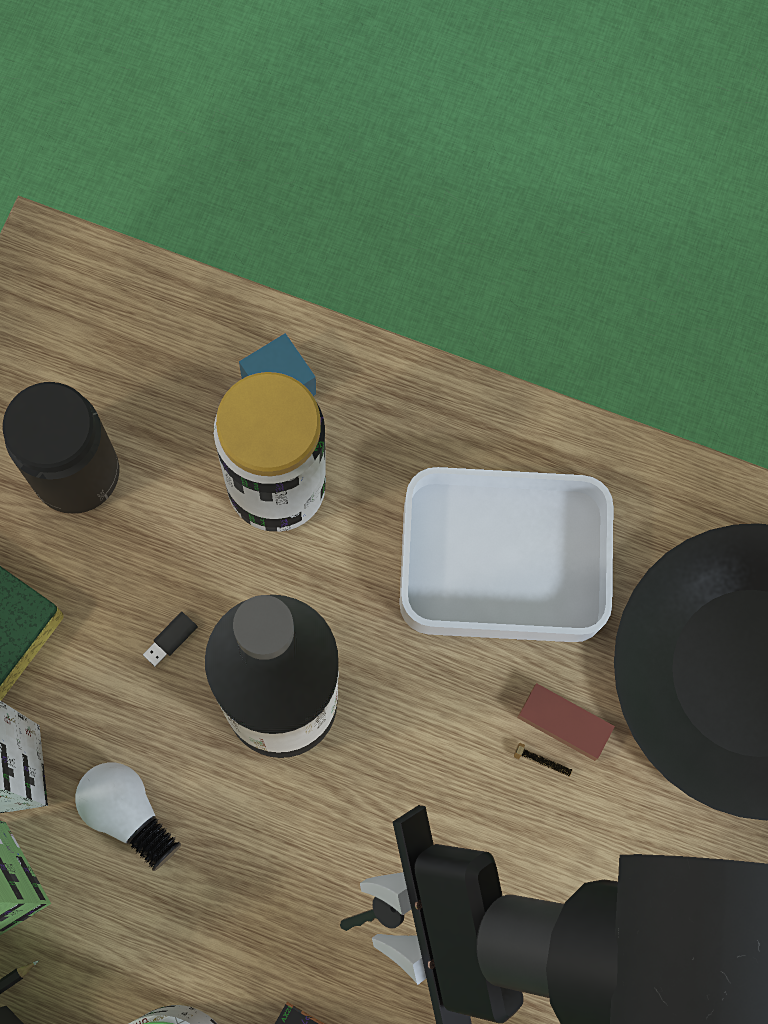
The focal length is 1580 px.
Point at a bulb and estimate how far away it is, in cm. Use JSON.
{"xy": [124, 811], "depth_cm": 101.6}
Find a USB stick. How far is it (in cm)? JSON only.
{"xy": [170, 639], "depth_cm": 107.6}
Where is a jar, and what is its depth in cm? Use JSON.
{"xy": [61, 447], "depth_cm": 99.6}
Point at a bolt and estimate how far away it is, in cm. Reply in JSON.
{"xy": [541, 760], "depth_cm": 106.6}
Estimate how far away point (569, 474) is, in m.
1.123
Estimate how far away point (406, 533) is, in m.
1.076
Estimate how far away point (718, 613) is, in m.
1.098
